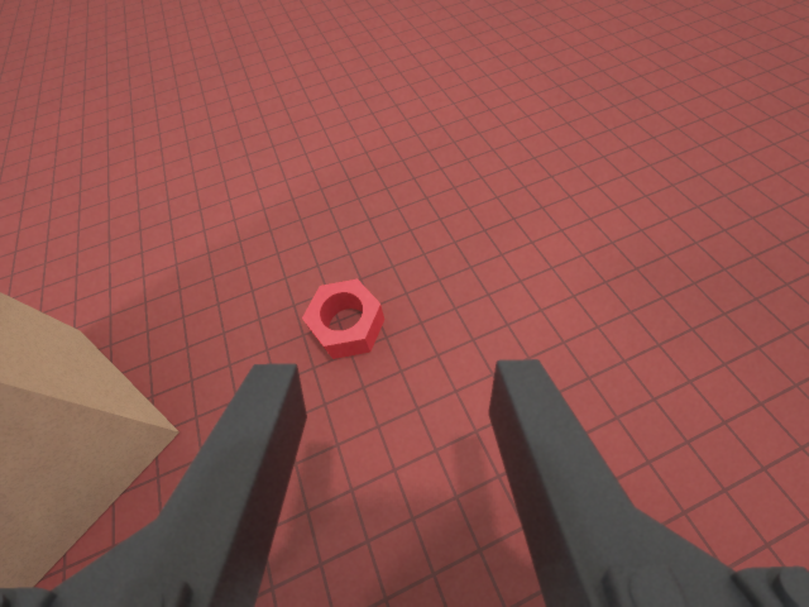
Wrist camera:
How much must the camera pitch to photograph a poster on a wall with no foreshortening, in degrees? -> 61 degrees
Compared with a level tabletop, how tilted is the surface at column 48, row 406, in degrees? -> 90 degrees
